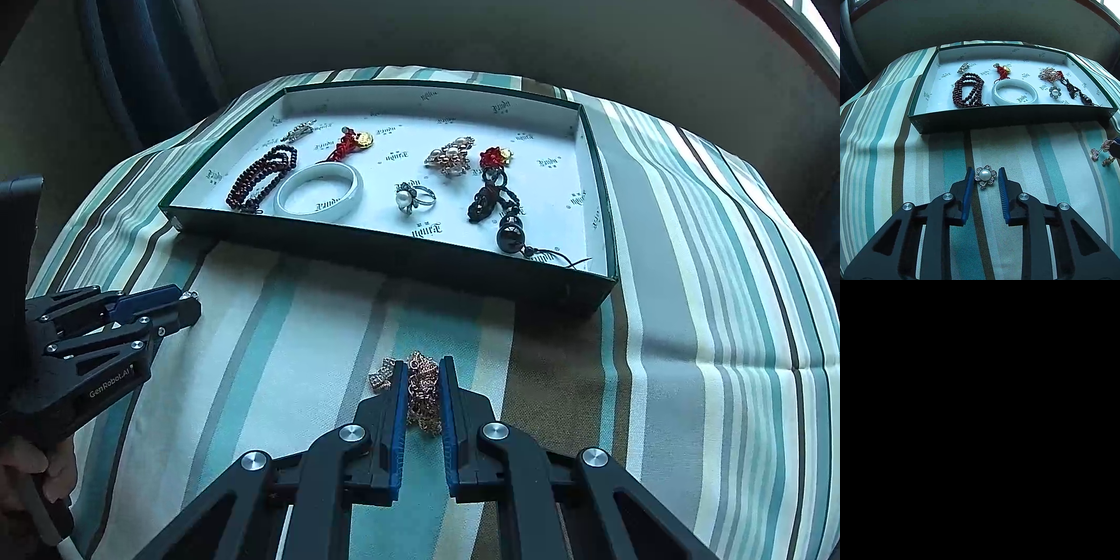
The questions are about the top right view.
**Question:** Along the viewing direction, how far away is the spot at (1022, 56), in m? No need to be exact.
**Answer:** 0.26

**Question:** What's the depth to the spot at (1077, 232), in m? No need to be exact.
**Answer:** 0.04

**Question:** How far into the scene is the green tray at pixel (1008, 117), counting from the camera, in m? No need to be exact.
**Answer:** 0.15

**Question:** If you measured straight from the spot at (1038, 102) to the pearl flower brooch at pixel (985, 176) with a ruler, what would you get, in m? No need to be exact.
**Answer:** 0.14

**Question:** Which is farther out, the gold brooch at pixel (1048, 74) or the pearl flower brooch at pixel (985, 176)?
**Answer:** gold brooch

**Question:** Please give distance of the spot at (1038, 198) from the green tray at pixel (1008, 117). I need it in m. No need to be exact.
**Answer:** 0.09

